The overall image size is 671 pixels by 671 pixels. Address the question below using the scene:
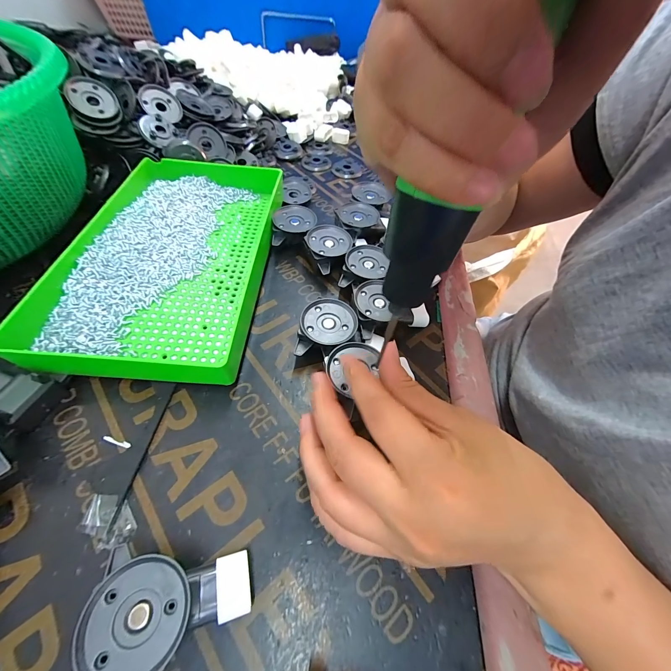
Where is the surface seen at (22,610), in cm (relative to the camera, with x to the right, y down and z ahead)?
(-15.4, 13.5, 14.3)

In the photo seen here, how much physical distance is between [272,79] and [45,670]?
2.206 feet

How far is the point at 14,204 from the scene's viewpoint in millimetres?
223

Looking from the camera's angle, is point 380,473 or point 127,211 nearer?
point 380,473

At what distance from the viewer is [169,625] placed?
125 mm

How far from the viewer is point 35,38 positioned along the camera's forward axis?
0.264m

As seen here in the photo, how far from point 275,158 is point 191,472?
0.396m

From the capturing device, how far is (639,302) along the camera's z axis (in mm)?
170

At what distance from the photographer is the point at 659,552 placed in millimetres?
154

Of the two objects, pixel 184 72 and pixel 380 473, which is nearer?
pixel 380 473

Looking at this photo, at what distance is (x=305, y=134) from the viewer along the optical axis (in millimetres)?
429

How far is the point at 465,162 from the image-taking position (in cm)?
8.5

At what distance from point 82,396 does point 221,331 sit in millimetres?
103

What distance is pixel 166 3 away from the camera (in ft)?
1.912

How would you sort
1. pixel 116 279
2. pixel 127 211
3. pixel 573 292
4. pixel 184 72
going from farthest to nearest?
pixel 184 72, pixel 127 211, pixel 116 279, pixel 573 292

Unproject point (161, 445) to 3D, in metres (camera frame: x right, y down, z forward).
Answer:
(-0.114, 0.072, 0.190)

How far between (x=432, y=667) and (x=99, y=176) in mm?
478

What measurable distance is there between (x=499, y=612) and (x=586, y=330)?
176mm

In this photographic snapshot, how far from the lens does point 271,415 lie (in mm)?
206

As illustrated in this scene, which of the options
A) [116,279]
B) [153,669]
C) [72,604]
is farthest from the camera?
[116,279]

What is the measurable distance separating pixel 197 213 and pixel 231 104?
224 millimetres

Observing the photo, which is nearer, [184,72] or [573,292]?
[573,292]

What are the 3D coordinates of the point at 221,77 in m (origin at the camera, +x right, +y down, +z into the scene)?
(-0.181, -0.411, 0.464)
